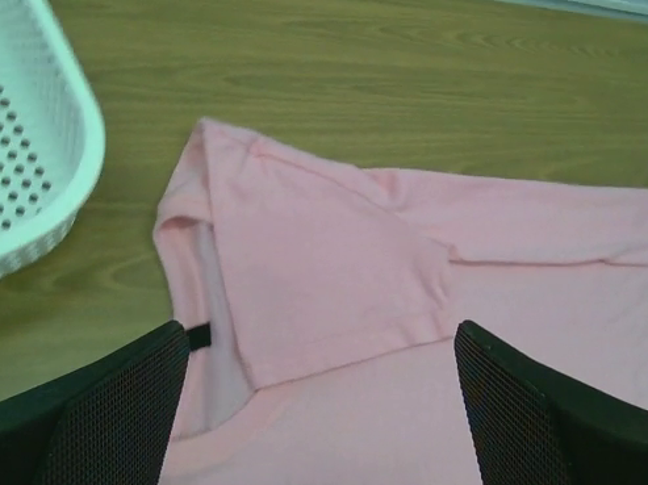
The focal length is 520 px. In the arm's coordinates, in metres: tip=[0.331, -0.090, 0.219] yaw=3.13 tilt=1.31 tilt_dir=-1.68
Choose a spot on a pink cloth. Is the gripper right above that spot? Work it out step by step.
Pink cloth: pixel (320, 463)
Where the gripper would land: (222, 418)
Gap right in the picture ≈ 0.067 m
Gap up in the picture ≈ -0.026 m
Picture right, in the arm's axes = (cos(yaw), sin(yaw)) = (cos(3.13), sin(3.13)) = (-1.000, 0.012)
Picture up, in the arm's axes = (-sin(yaw), cos(yaw)) = (-0.012, -1.000)
Move = gap right × picture right + gap up × picture up = 0.067 × (-1.000, 0.012) + (-0.026) × (-0.012, -1.000) = (-0.067, 0.027) m
Target = tip + move = (0.331, -0.090) + (-0.067, 0.027) = (0.264, -0.063) m
Length of the move = √((-0.067)² + 0.027²) = 0.072 m
Lined up (within 0.02 m)? 0.072 ≥ 0.02, so no
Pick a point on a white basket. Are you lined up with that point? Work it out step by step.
White basket: pixel (11, 138)
Where the gripper would land: (222, 418)
Gap right in the picture ≈ -0.161 m
Gap up in the picture ≈ 0.181 m
Picture right, in the arm's axes = (cos(yaw), sin(yaw)) = (cos(3.13), sin(3.13)) = (-1.000, 0.012)
Picture up, in the arm's axes = (-sin(yaw), cos(yaw)) = (-0.012, -1.000)
Move = gap right × picture right + gap up × picture up = -0.161 × (-1.000, 0.012) + 0.181 × (-0.012, -1.000) = (0.159, -0.183) m
Target = tip + move = (0.331, -0.090) + (0.159, -0.183) = (0.490, -0.273) m
Length of the move = √(0.159² + (-0.183)²) = 0.242 m
Lined up (within 0.02 m)? 0.242 ≥ 0.02, so no
